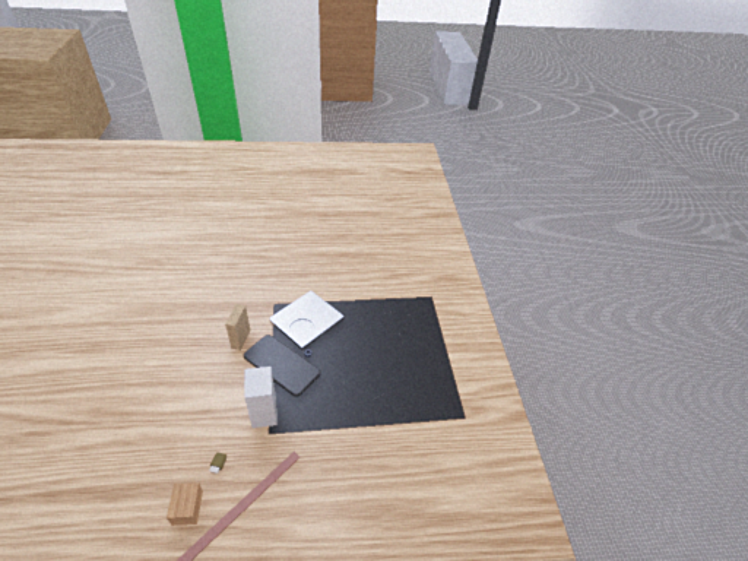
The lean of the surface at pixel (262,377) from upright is 89 degrees.
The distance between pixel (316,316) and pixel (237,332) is 164 mm.
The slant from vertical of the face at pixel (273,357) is 90 degrees.
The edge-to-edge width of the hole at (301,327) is 50 mm.
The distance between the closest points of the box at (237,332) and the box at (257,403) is 114 mm.
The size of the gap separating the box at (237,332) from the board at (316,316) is 41 mm.
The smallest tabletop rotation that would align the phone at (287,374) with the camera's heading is 57 degrees.
